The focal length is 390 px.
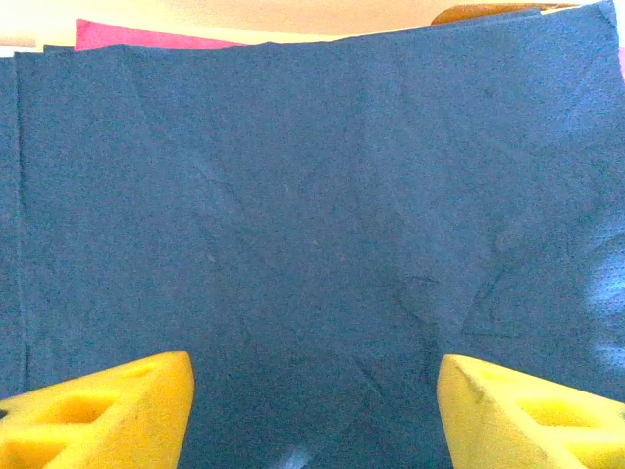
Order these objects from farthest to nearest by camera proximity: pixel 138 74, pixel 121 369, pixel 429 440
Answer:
pixel 138 74, pixel 429 440, pixel 121 369

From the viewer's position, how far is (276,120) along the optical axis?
127 millimetres

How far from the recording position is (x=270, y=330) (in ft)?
0.36

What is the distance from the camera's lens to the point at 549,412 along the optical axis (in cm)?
7.2

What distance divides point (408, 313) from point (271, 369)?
4.3 centimetres

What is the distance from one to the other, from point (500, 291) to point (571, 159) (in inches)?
1.94

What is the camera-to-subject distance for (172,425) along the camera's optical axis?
0.271ft

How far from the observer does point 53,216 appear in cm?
11.7

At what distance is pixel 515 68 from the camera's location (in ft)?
0.42

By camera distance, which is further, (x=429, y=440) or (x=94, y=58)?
(x=94, y=58)

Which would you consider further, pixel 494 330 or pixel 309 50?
pixel 309 50

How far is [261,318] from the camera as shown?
0.11 m

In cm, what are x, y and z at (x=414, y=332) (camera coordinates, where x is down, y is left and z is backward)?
(2.8, -2.9, -11.1)

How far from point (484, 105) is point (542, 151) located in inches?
0.93

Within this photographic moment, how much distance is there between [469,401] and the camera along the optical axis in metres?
0.08

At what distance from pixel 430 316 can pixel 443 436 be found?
32 mm

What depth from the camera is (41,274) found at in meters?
0.11

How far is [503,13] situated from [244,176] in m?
0.11

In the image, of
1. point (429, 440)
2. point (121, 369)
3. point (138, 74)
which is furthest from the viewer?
point (138, 74)

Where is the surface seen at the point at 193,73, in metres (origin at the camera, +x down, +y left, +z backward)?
(-0.054, 0.040, -0.129)

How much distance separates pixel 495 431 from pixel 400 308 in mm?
48

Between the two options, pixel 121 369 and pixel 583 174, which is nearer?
pixel 121 369

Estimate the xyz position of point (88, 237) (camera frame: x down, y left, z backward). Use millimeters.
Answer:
(1, 68, -117)
